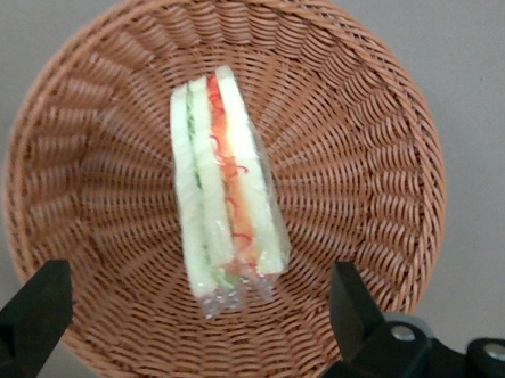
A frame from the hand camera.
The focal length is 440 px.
[INFO] fingertip approach distance the weave at pixel (359, 145) (cm): 17.2
[INFO] finger alignment to the weave at pixel (359, 145) (cm): right by 10.5, then up by 1.1
